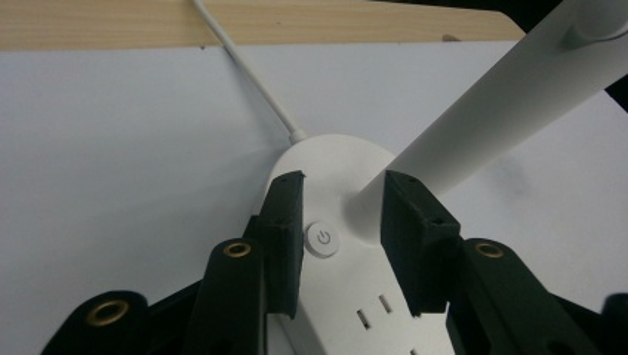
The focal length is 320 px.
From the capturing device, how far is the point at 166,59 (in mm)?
194

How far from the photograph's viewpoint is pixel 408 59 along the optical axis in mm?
305

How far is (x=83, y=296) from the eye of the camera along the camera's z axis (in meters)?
0.124

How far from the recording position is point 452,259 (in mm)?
74

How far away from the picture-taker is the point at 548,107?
0.081 metres

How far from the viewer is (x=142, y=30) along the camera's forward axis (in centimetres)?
22.4

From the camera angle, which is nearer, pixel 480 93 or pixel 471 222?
pixel 480 93

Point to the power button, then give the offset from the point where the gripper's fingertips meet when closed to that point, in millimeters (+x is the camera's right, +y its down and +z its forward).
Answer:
(323, 240), offset (-6, 19, 24)

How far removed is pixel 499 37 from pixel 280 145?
0.467 m

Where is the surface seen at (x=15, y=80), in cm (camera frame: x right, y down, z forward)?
(-14.4, -4.7, 15.4)

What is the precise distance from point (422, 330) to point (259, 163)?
0.117 meters

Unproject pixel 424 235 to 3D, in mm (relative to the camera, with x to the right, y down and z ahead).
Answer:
(25, 13, 73)

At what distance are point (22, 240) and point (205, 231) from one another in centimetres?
6.8

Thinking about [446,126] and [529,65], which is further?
[446,126]

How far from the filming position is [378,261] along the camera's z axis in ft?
0.473

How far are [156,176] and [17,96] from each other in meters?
0.073

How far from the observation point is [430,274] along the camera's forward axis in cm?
7.6

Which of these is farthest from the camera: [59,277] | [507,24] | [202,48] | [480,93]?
[507,24]
